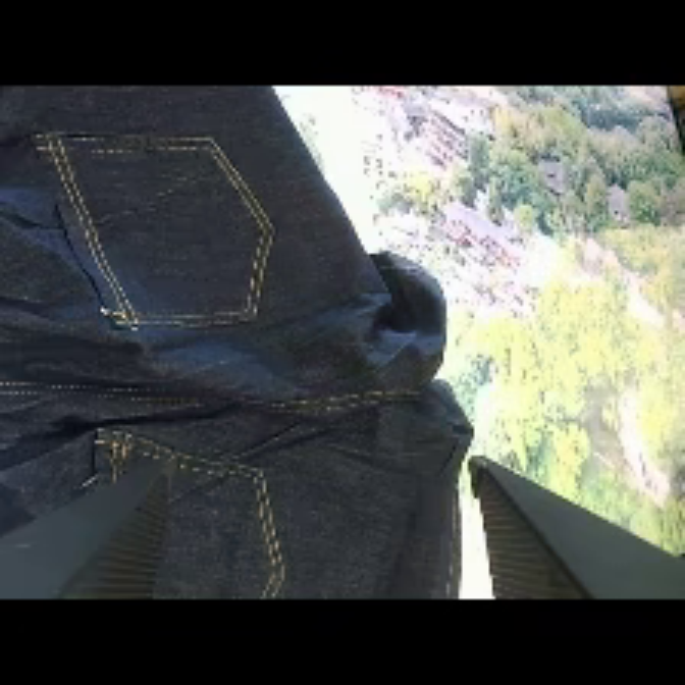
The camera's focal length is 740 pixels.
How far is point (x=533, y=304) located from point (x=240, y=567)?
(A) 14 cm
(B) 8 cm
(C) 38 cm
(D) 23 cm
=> C
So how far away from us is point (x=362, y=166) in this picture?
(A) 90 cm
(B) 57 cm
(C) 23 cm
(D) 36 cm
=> B
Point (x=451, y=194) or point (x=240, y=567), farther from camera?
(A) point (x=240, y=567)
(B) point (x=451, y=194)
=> B
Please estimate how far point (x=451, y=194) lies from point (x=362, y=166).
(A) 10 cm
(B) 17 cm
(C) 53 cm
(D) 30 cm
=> A
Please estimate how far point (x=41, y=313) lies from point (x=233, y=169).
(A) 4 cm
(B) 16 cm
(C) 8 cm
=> B
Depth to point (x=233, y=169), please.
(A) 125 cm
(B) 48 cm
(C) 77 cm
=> B
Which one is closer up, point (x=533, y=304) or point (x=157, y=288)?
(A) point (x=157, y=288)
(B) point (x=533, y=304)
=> A
